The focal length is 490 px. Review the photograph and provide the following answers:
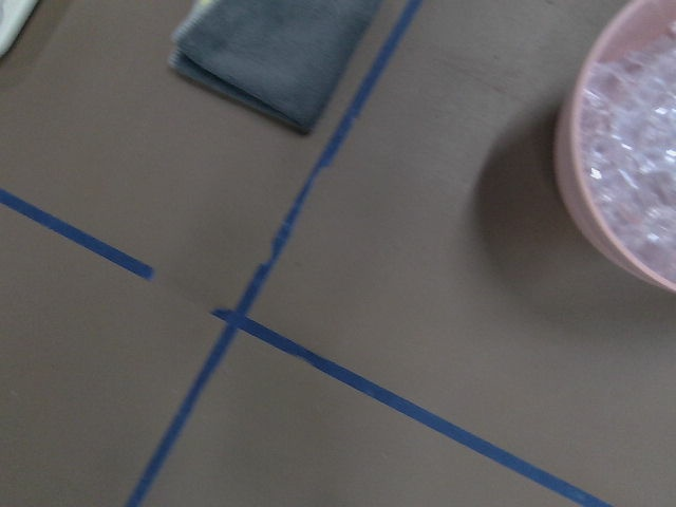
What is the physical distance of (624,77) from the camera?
34.3 cm

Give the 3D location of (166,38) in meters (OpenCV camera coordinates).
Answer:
(-0.132, -0.163, 0.373)

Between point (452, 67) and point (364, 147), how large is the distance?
0.09 m

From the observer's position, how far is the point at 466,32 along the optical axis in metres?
0.37

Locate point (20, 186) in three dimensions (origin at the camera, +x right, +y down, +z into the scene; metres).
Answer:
(-0.239, -0.049, 0.366)

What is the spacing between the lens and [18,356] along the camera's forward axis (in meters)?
0.36

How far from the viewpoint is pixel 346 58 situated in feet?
1.21

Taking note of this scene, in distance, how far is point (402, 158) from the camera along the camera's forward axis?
0.37m

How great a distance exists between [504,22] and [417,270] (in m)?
0.20

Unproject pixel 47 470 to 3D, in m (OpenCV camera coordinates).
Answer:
(-0.211, 0.158, 0.351)

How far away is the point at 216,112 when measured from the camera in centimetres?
36.9

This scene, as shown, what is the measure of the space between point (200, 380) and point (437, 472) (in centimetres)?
18.4

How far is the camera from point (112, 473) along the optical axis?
0.35m

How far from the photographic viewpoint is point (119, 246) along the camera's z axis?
0.36 metres

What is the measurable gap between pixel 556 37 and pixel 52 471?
1.620 feet

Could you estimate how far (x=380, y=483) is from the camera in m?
0.35

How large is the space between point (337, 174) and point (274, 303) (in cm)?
10.7

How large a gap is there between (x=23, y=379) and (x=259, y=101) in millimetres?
268
